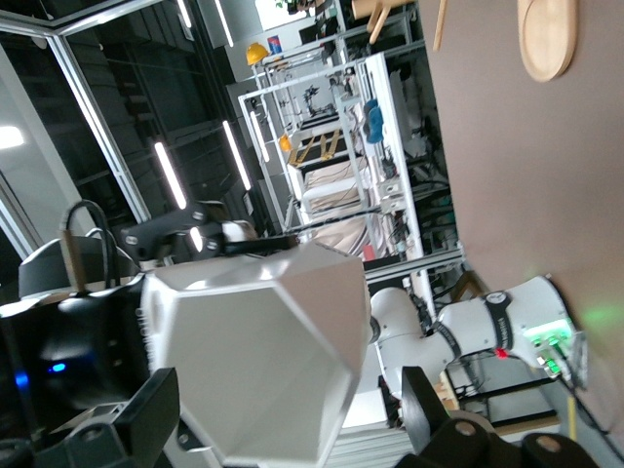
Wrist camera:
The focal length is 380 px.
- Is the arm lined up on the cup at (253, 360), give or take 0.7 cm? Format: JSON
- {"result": false}
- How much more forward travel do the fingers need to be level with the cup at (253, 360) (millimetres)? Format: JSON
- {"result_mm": 16}
